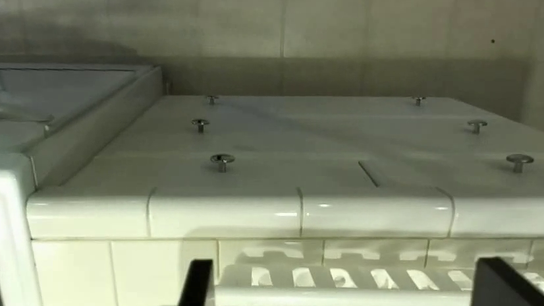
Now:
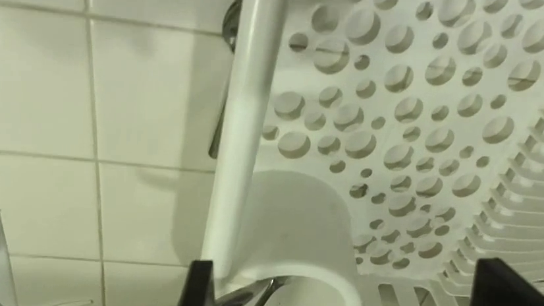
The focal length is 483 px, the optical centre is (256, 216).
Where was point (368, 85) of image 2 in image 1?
out of view
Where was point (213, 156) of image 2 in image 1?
out of view
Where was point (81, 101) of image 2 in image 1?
out of view
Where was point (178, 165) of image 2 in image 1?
out of view
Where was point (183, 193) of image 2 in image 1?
out of view
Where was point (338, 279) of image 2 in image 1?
out of view
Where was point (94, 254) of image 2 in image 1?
out of view
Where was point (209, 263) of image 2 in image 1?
on the gripper
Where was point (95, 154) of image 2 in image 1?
out of view
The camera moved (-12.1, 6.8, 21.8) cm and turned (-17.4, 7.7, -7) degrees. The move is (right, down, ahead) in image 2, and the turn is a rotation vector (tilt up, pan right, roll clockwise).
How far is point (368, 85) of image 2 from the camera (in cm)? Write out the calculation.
Match in image 1: out of view, so can't triangulate
Estimated depth ≈ 34.7 cm
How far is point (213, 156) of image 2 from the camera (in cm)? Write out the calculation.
Match in image 1: out of view, so can't triangulate
Estimated depth ≈ 38.1 cm
